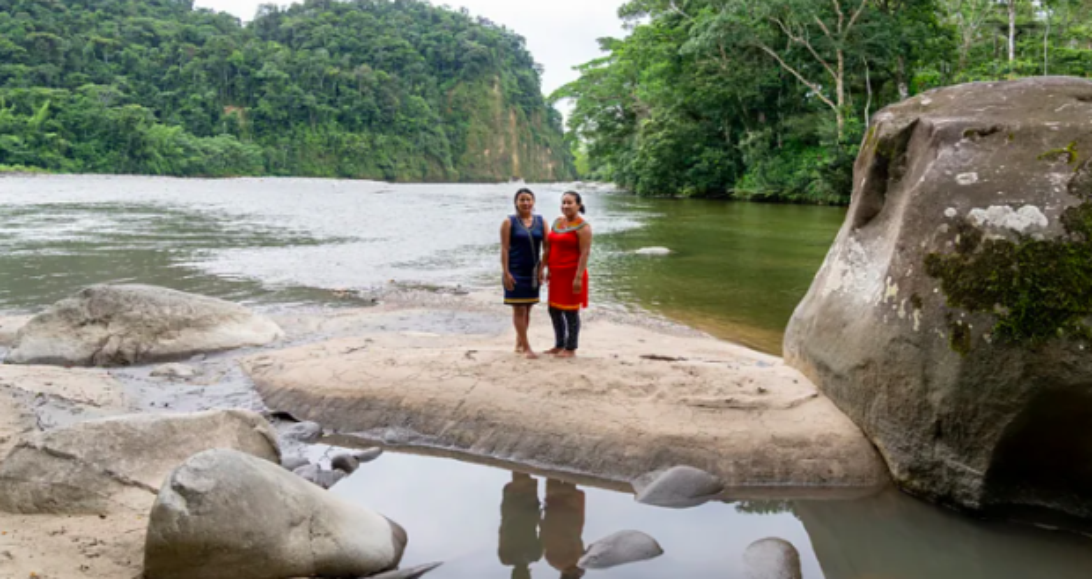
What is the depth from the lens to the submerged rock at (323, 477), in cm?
414.5
